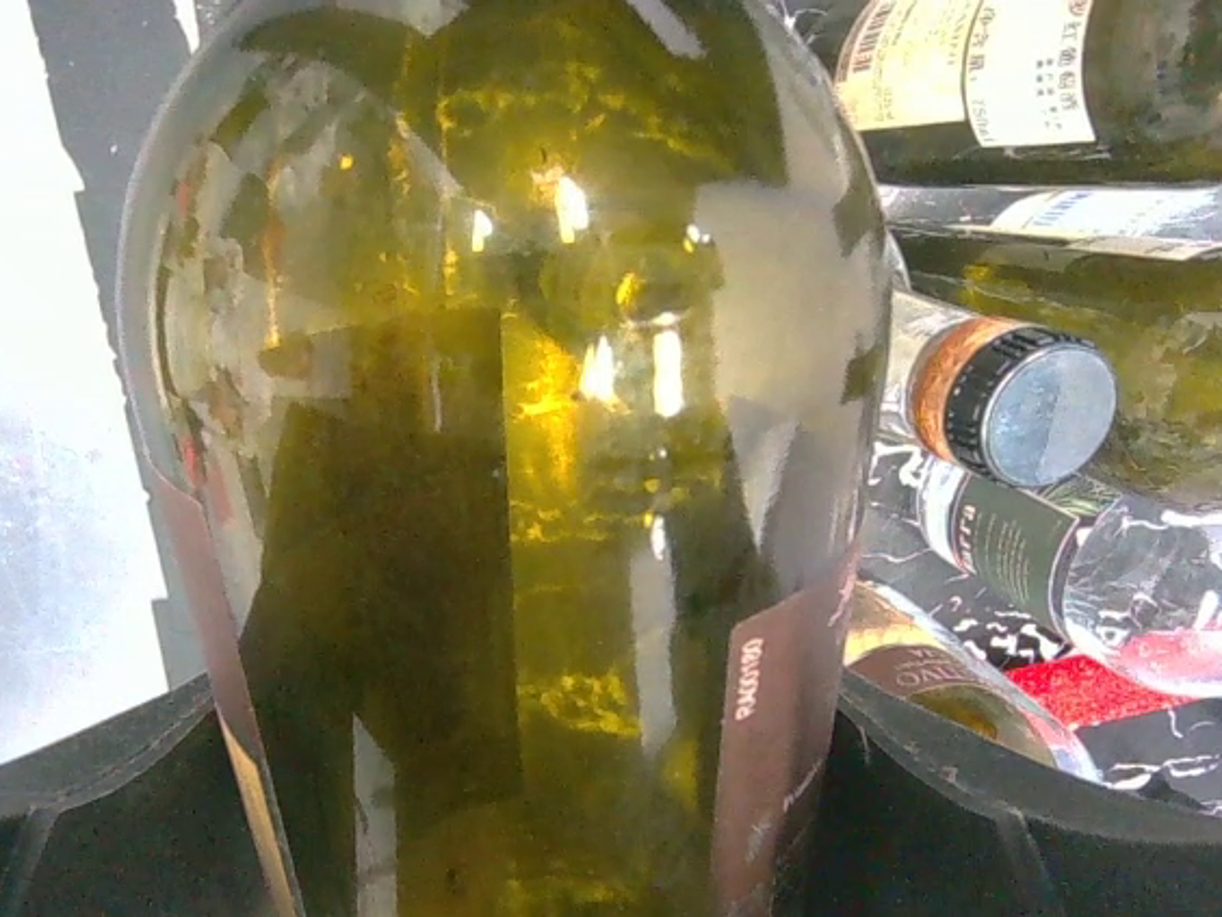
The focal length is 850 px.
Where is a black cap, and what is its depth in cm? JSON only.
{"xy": [1034, 395], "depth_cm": 14.6}
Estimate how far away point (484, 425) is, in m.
0.062
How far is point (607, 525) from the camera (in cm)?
6.7
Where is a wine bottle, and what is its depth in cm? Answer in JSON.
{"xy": [1145, 298], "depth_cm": 23.3}
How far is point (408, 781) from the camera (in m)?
0.072
